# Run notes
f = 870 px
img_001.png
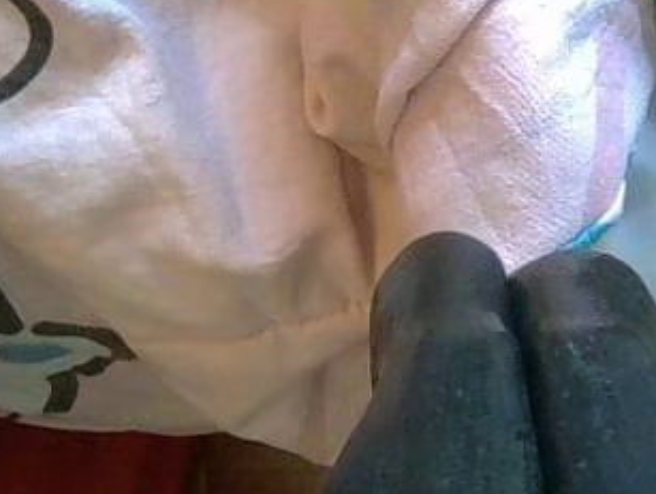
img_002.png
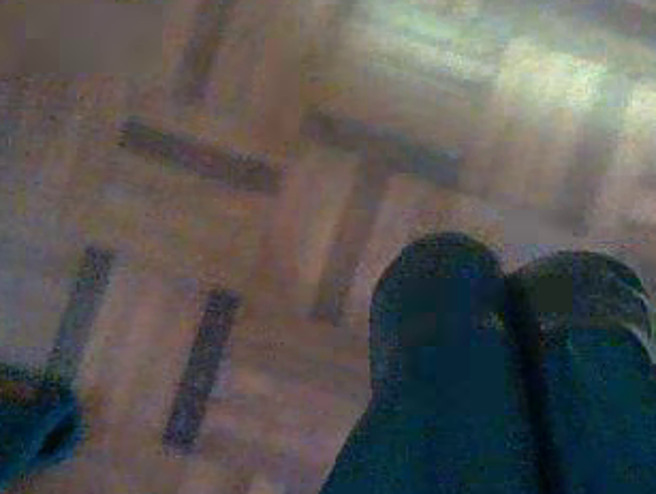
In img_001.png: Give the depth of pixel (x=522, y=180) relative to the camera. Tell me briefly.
About 145 millimetres.
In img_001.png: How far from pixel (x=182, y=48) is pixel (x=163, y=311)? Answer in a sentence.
I get 65 millimetres.
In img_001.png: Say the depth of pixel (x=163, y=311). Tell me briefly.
About 224 millimetres from the camera.
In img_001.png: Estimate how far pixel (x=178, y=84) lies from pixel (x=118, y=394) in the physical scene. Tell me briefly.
About 178 millimetres apart.
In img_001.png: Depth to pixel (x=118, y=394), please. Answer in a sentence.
Its depth is about 351 millimetres.
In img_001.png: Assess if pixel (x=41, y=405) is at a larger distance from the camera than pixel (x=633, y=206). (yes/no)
yes
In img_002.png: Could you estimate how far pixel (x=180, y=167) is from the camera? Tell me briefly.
About 680 millimetres from the camera.
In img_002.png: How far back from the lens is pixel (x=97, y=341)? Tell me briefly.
Looks like 701 millimetres.
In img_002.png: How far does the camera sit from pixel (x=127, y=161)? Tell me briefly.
Close to 687 millimetres.
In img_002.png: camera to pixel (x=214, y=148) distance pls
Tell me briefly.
674 millimetres or so.
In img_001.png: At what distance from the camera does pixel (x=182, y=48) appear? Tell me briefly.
Approximately 208 millimetres.
